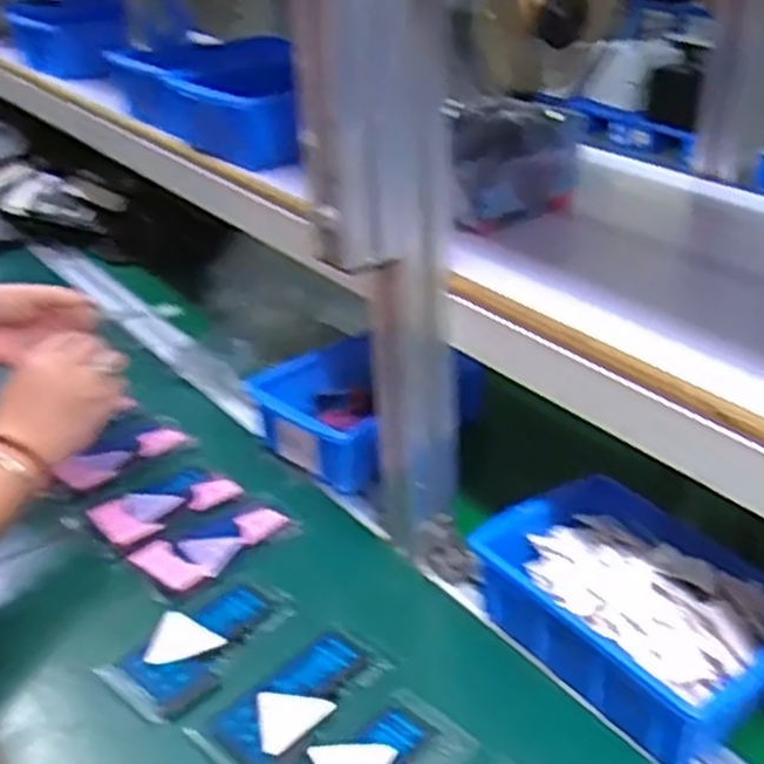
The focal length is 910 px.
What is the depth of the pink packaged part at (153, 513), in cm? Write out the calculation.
Opposite edges: (98, 534), (225, 476)
Actual size ≈ 11.7 cm
Apparent size = √((225 - 98)² + (534 - 476)²) = 140 px
Distance = focal length · actual size / apparent size = 910 · 11.7 / 140 = 76.0 cm
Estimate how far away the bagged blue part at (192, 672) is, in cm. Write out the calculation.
Opposite edges: (124, 703), (261, 594)
Actual size ≈ 12.1 cm
Apparent size = √((261 - 124)² + (703 - 594)²) = 175 px
Distance = focal length · actual size / apparent size = 910 · 12.1 / 175 = 62.9 cm
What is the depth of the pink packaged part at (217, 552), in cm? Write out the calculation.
Opposite edges: (149, 577), (280, 511)
Actual size ≈ 11.5 cm
Apparent size = √((280 - 149)² + (577 - 511)²) = 147 px
Distance = focal length · actual size / apparent size = 910 · 11.5 / 147 = 71.2 cm
